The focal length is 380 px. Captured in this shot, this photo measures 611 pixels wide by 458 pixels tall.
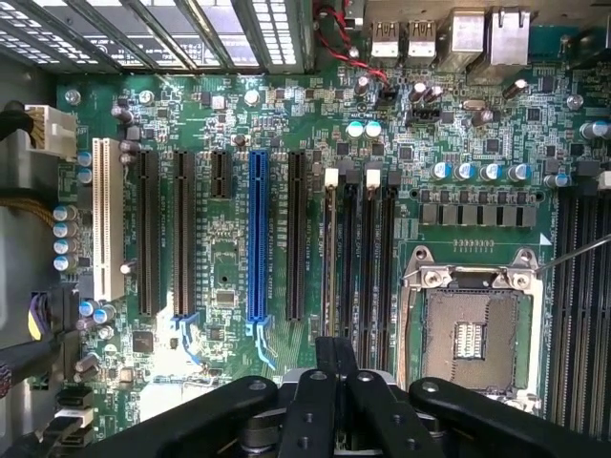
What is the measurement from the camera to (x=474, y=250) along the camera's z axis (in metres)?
0.203

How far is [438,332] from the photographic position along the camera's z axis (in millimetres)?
205

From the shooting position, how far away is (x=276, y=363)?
21.1 centimetres

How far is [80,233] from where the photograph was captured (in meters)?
0.211

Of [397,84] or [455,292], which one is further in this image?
[455,292]

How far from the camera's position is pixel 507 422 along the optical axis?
85 millimetres

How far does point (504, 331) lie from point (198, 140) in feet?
0.649

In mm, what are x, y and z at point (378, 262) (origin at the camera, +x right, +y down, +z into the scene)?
(40, 16, 204)

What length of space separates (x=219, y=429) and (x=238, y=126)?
0.158m

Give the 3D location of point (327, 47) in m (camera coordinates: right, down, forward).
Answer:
(0.012, -0.094, 0.190)

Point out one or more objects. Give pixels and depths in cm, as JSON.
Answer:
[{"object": "ram", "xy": [330, 267], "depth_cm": 20.6}, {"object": "empty processor socket", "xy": [473, 328], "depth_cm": 20.4}]

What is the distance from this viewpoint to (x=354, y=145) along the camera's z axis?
0.666 feet

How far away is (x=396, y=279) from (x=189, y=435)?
0.480 feet

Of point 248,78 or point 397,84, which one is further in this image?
point 248,78

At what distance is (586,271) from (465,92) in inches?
4.58

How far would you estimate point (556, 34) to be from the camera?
0.186 meters

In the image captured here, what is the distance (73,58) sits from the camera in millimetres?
187
